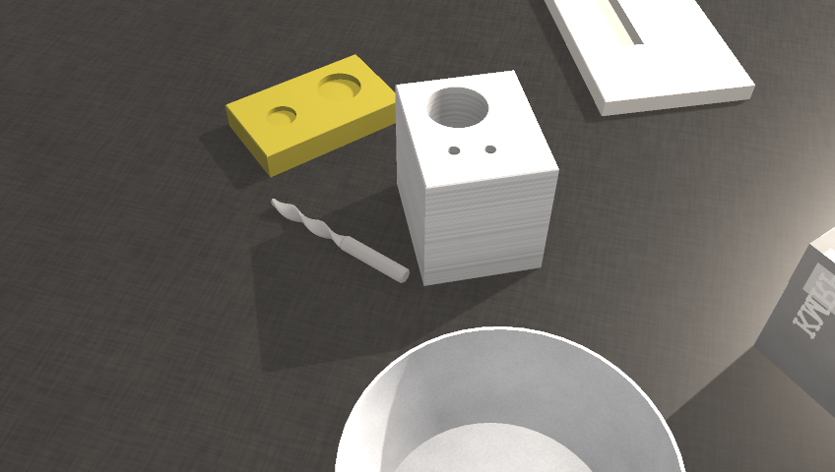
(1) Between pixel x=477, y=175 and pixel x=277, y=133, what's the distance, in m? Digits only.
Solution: 0.132
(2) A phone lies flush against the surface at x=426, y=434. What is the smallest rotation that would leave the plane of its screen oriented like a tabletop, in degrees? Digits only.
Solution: 73
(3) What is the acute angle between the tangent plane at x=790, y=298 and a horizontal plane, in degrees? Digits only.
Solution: 90
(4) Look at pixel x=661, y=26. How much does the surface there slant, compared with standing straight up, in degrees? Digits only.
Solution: 90
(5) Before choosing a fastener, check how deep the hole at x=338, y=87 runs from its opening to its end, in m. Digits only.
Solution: 0.004
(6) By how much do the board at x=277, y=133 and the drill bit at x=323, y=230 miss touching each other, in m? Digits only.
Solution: 0.020
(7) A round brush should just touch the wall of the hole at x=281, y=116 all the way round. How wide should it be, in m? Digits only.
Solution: 0.016
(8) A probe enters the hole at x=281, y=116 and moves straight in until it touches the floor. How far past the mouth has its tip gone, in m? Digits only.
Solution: 0.003
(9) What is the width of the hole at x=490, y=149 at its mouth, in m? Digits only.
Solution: 0.005
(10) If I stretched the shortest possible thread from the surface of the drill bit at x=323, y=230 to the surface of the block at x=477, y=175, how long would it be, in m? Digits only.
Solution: 0.005
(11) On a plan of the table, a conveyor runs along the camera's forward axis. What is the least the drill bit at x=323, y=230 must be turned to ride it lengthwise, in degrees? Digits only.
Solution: 55
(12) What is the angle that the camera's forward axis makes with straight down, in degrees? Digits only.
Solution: 41
